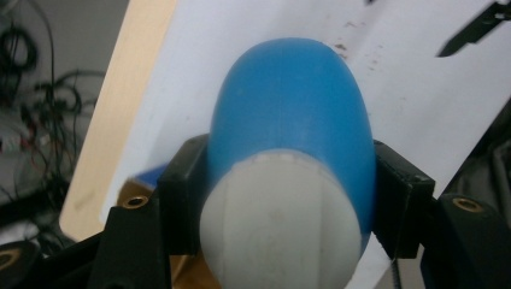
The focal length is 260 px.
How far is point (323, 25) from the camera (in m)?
0.385
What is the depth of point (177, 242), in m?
0.076
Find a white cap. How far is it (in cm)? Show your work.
Position in the image: (281, 237)
Opposite edges: (201, 219), (357, 219)
Apparent span = 357 - 201 = 156 px
Actual span ≈ 3.9 cm
Distance = focal length × actual span / apparent span = 260 × 3.9 / 156 = 6.5 cm
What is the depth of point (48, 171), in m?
1.321
